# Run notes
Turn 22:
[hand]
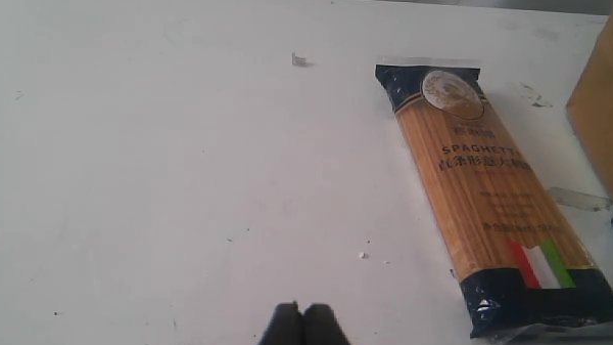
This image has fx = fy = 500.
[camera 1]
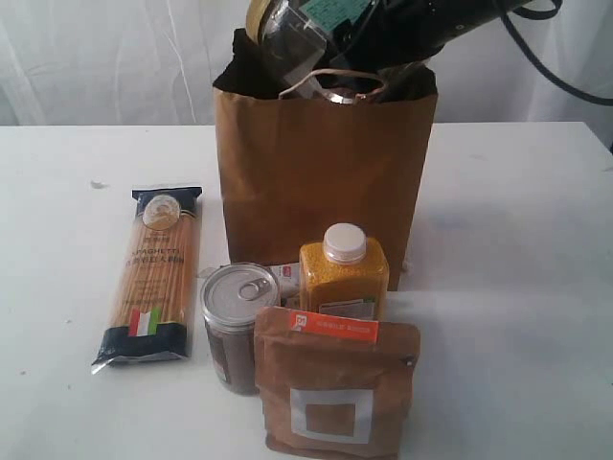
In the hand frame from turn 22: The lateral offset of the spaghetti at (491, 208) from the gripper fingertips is 13.4 centimetres right.
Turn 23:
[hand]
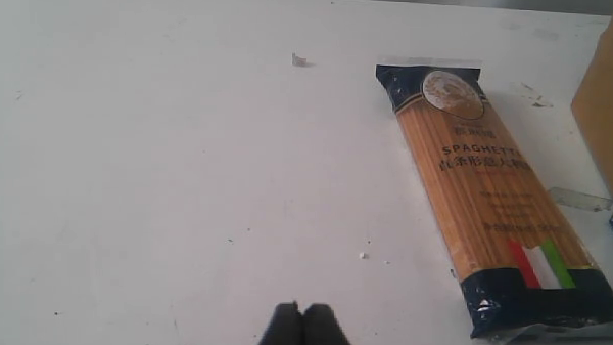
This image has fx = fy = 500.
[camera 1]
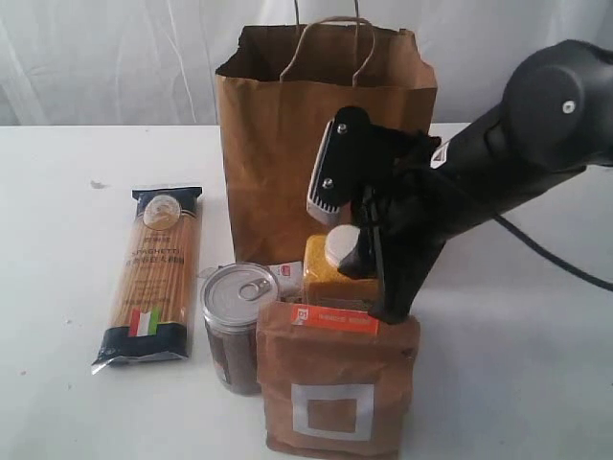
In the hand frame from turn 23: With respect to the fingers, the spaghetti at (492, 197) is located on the right.
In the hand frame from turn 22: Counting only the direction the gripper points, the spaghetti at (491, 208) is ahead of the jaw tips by 22.8 centimetres.
